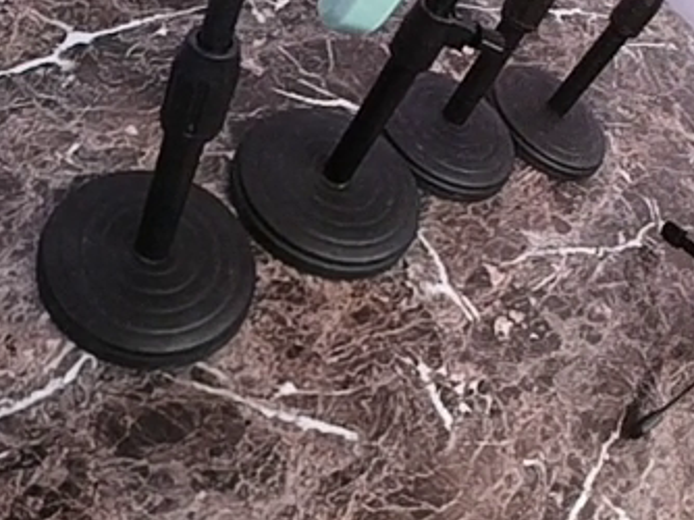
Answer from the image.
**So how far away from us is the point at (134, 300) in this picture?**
12.4 inches

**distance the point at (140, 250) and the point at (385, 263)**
5.4 inches

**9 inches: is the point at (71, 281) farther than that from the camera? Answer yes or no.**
yes

